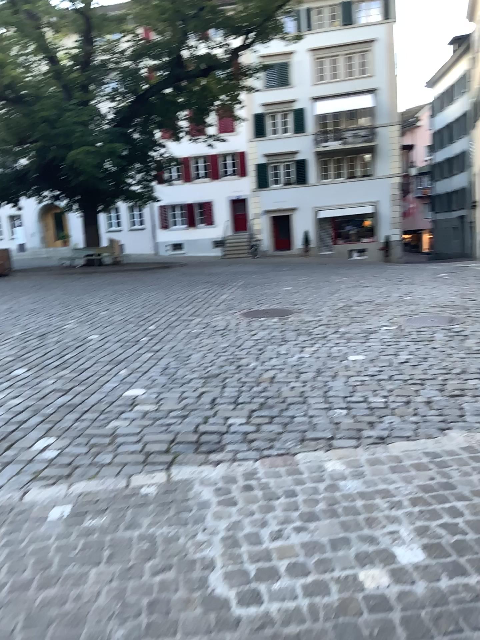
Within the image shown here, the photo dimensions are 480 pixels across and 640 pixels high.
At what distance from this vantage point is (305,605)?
1803mm

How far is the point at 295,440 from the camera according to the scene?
324cm

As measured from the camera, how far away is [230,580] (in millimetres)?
1942

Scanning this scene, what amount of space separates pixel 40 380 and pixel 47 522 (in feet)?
8.28

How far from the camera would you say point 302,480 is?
2.69 metres

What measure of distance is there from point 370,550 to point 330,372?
8.40ft

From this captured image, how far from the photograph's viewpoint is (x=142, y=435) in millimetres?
3428

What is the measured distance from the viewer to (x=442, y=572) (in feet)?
6.34

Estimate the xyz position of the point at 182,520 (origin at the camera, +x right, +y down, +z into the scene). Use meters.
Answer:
(-0.25, 0.93, 2.37)

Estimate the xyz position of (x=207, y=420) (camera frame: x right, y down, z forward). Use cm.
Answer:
(-22, 74, 365)

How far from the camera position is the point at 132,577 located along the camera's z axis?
1.98 m

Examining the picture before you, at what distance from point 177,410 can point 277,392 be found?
2.64ft

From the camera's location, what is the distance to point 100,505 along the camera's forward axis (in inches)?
100

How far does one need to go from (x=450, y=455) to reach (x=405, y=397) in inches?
39.1

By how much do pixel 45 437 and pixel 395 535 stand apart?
90.8 inches

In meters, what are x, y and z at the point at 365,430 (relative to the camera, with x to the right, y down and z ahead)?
(0.79, 0.73, 3.32)

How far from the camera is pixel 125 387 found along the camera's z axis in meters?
4.46

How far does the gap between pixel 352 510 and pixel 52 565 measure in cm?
128
